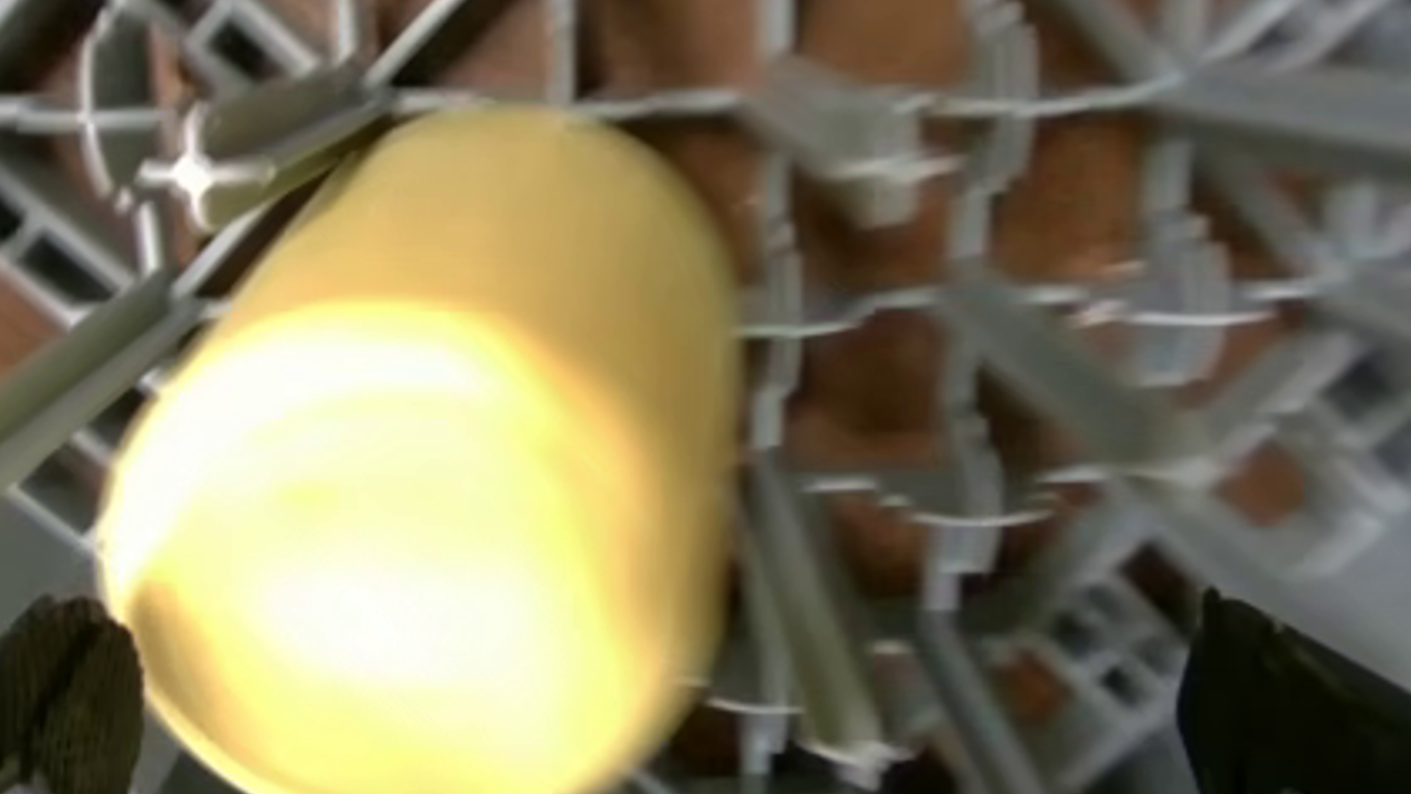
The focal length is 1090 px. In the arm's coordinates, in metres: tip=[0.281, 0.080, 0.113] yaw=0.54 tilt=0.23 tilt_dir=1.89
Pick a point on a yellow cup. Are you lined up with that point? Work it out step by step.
Yellow cup: pixel (427, 474)
Spot straight below the gripper: (648, 625)
Error right in the image ~ -0.019 m
Error up in the image ~ 0.016 m
Image right, in the arm's axes = (cos(yaw), sin(yaw)) = (cos(0.54), sin(0.54)) = (0.858, 0.514)
Image up, in the arm's axes = (-sin(yaw), cos(yaw)) = (-0.514, 0.858)
Move = error right * image right + error up * image up = -0.019 * (0.858, 0.514) + 0.016 * (-0.514, 0.858) = (-0.025, 0.004) m
Goal = tip + move = (0.281, 0.080) + (-0.025, 0.004) = (0.256, 0.084) m
Distance to move = sqrt((-0.025)**2 + 0.004**2) = 0.025 m
Lined up (within 0.02 m)? 0.025 >= 0.02, so no
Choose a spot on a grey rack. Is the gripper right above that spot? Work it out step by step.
Grey rack: pixel (1100, 105)
Spot straight below the gripper: (648, 625)
Error right in the image ~ 0.087 m
Error up in the image ~ 0.041 m
Image right, in the arm's axes = (cos(yaw), sin(yaw)) = (cos(0.54), sin(0.54)) = (0.858, 0.514)
Image up, in the arm's axes = (-sin(yaw), cos(yaw)) = (-0.514, 0.858)
Move = error right * image right + error up * image up = 0.087 * (0.858, 0.514) + 0.041 * (-0.514, 0.858) = (0.054, 0.080) m
Goal = tip + move = (0.281, 0.080) + (0.054, 0.080) = (0.335, 0.160) m
Distance to move = sqrt(0.054**2 + 0.080**2) = 0.097 m
Lined up (within 0.02 m)? 0.097 >= 0.02, so no
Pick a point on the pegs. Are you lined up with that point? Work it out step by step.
Pegs: pixel (41, 413)
Spot straight below the gripper: (648, 625)
Error right in the image ~ -0.078 m
Error up in the image ~ 0.004 m
Image right, in the arm's axes = (cos(yaw), sin(yaw)) = (cos(0.54), sin(0.54)) = (0.858, 0.514)
Image up, in the arm's axes = (-sin(yaw), cos(yaw)) = (-0.514, 0.858)
Move = error right * image right + error up * image up = -0.078 * (0.858, 0.514) + 0.004 * (-0.514, 0.858) = (-0.069, -0.037) m
Goal = tip + move = (0.281, 0.080) + (-0.069, -0.037) = (0.212, 0.043) m
Distance to move = sqrt((-0.069)**2 + (-0.037)**2) = 0.078 m
Lined up (within 0.02 m)? 0.078 >= 0.02, so no
